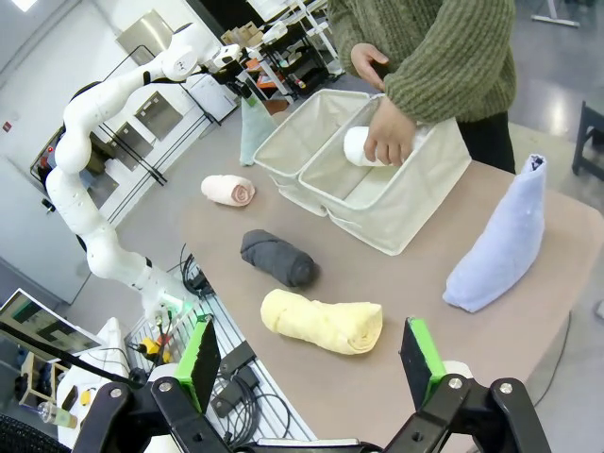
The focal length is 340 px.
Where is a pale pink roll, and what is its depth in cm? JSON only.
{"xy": [225, 189], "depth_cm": 98.3}
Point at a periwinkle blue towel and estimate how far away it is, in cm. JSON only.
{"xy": [504, 252], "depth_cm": 41.6}
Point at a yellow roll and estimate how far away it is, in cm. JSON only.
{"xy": [341, 327], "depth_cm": 50.6}
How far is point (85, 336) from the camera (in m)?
0.909
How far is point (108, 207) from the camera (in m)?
3.996
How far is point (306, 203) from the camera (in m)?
0.824
